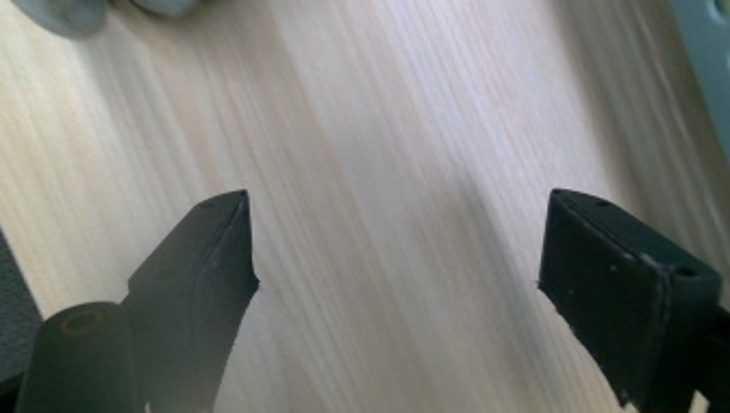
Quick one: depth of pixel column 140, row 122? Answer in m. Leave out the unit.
0.146
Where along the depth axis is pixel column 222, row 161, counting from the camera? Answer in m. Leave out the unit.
0.147
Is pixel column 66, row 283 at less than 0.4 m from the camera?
Yes
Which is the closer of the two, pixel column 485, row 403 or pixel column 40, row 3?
pixel column 40, row 3
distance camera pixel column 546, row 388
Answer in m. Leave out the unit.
0.152
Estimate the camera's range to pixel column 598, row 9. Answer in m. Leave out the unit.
0.136
